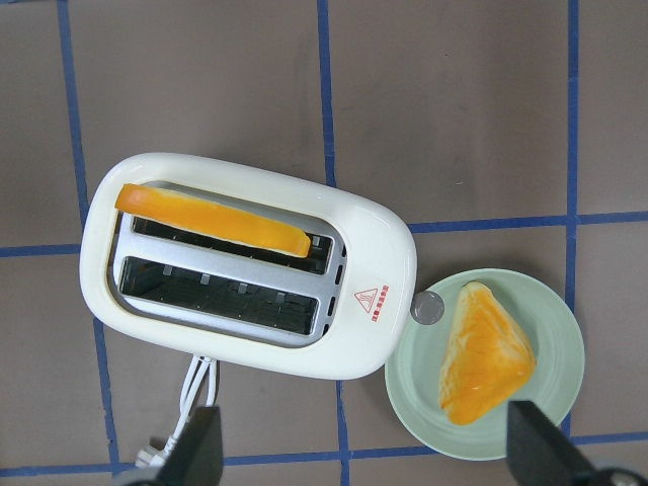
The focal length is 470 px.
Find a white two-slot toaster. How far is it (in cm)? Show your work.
Pixel: (322, 314)
Edge pixels: (84, 230), (411, 302)
Size in pixels = sqrt((411 - 84)**2 + (302 - 230)**2) = 335 px
Real size ~ 22.0 cm
Distance from the camera = focal length * real size / size in pixels = 470 * 22.0 / 335 = 30.9 cm
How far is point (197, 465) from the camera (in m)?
0.119
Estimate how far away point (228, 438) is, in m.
0.497
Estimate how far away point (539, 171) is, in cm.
46.5
